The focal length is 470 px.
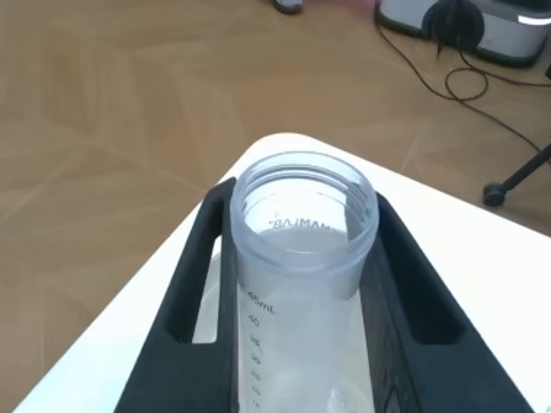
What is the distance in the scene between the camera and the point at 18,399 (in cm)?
83.8

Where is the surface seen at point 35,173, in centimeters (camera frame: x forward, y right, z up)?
(119.7, -62.6, 8.6)

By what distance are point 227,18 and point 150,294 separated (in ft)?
5.456

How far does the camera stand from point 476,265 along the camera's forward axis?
24.8 cm

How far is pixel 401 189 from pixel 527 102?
144.2 cm

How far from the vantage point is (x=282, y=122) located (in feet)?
4.502

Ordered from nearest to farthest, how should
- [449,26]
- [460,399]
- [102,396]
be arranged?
[460,399] → [102,396] → [449,26]

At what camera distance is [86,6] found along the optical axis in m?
1.724

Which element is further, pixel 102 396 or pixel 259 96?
pixel 259 96

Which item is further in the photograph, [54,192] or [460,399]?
[54,192]

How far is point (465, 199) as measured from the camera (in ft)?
4.018

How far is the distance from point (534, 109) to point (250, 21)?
0.987m

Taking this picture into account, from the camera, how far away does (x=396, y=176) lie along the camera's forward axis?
0.942ft

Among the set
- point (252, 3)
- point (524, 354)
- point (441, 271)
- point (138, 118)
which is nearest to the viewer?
point (524, 354)

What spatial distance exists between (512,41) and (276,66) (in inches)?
29.97

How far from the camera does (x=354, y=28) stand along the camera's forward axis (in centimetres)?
171.1

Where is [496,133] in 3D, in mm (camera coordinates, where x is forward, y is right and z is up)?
(1399, 644, 214)

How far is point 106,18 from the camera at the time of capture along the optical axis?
1680mm

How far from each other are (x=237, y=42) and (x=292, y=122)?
0.439 m

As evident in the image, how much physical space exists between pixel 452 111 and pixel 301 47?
1.785ft

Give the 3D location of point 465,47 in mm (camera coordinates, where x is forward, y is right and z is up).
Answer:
(1615, 640, 535)

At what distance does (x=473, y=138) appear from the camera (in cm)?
137.6

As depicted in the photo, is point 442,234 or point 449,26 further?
point 449,26
